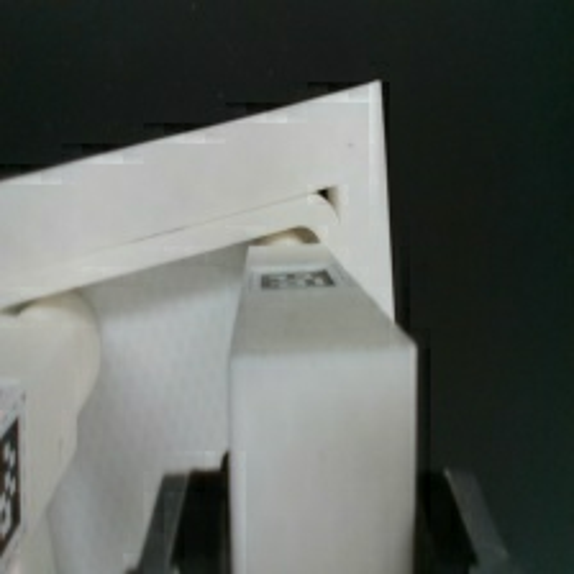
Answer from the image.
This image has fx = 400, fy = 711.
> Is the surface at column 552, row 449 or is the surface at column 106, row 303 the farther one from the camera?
the surface at column 552, row 449
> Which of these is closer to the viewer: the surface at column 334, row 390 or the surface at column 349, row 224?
the surface at column 334, row 390
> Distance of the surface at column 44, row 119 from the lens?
18.0 cm
